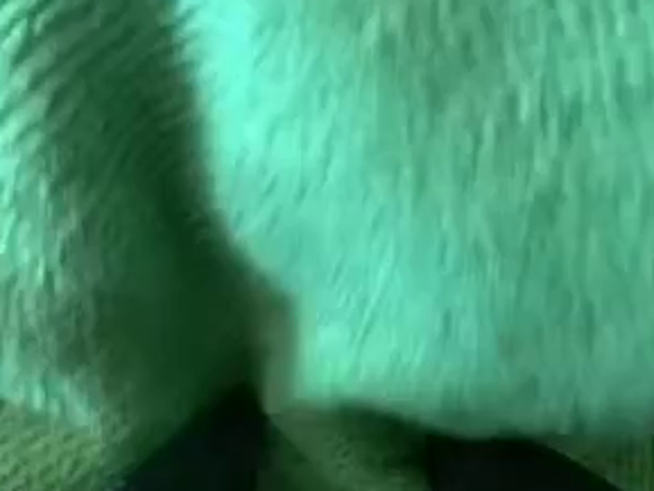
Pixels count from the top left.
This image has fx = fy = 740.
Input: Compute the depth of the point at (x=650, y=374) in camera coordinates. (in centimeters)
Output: 8.7 centimeters
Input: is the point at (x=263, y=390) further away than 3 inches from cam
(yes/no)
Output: yes
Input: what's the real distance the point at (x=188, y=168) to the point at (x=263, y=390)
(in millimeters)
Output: 31 millimeters
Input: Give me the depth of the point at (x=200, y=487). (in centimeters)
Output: 7.1 centimeters
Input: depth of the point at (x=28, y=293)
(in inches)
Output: 3.3 inches
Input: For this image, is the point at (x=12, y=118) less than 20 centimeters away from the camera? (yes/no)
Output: yes
